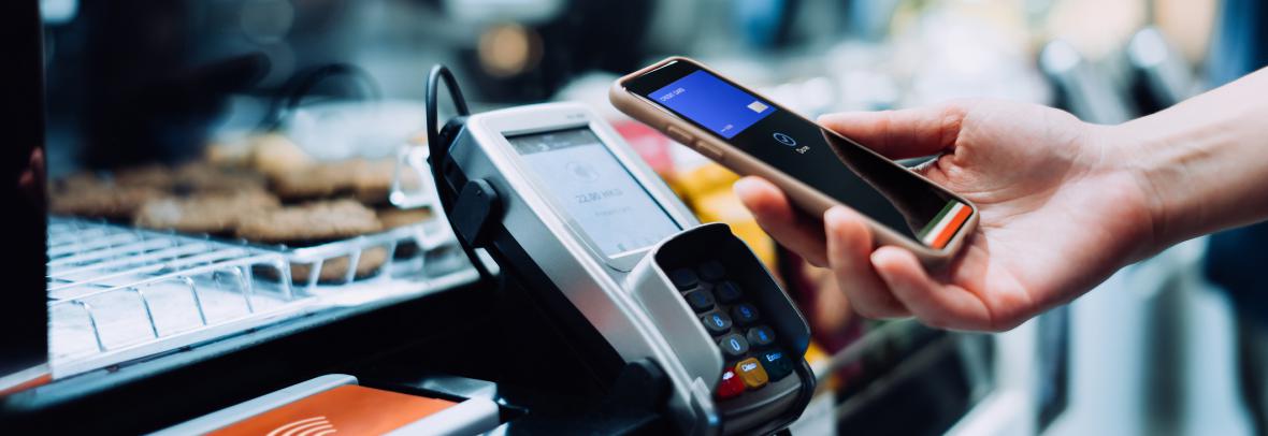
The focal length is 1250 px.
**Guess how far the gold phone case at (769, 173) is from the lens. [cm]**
The gold phone case at (769, 173) has a depth from the camera of 42.7 cm.

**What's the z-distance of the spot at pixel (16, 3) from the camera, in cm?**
The camera is separated from the spot at pixel (16, 3) by 35.4 cm.

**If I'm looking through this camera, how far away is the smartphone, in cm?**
The depth of the smartphone is 44.5 cm.

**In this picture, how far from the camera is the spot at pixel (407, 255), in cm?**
The depth at the spot at pixel (407, 255) is 53.8 cm.

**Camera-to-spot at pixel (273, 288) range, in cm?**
In camera coordinates, the spot at pixel (273, 288) has a depth of 48.2 cm.

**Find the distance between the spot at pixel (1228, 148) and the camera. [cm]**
The distance from the camera to the spot at pixel (1228, 148) is 51.7 cm.

